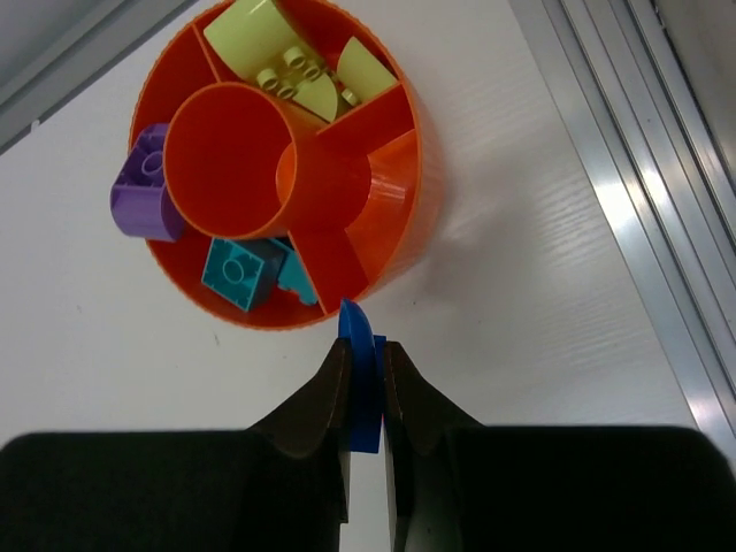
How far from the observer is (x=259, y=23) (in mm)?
189

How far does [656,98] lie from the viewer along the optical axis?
0.255 m

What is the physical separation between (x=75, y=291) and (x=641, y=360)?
0.416 metres

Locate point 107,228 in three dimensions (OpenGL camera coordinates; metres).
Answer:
(-0.210, 0.042, -0.351)

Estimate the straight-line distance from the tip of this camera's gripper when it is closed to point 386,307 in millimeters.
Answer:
144

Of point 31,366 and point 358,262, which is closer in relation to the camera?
point 358,262

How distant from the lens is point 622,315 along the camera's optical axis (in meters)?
0.253

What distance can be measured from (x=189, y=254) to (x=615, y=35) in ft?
0.880

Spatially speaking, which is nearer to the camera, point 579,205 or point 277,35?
point 277,35

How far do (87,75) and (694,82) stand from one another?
1.398ft

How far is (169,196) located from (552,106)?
206mm

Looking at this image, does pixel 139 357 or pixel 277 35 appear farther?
pixel 139 357

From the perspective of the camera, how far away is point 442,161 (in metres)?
0.261

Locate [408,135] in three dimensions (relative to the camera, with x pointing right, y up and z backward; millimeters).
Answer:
(18, 81, -251)

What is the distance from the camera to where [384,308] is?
29.3cm

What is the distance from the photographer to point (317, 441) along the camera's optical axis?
6.9 cm

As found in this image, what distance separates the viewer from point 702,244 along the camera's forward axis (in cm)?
24.7

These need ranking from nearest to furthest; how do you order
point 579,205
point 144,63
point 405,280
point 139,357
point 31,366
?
point 579,205
point 405,280
point 144,63
point 139,357
point 31,366

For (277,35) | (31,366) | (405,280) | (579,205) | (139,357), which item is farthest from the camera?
(31,366)

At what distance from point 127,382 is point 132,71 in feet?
0.786

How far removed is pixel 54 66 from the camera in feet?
1.208

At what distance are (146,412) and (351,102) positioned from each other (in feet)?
0.965

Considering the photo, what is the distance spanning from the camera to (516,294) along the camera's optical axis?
26.8 centimetres

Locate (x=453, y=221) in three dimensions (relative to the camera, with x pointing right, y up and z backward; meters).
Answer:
(0.047, 0.036, -0.273)

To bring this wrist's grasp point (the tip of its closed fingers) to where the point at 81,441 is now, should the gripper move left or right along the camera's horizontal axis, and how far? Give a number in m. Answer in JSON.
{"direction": "left", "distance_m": 0.020}

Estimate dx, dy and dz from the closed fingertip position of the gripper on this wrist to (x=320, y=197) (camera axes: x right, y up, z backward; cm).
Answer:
(-2.3, 6.1, -6.0)

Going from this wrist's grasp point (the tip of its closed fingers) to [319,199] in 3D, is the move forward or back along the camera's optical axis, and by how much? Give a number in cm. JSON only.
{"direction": "forward", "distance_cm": 6.0}
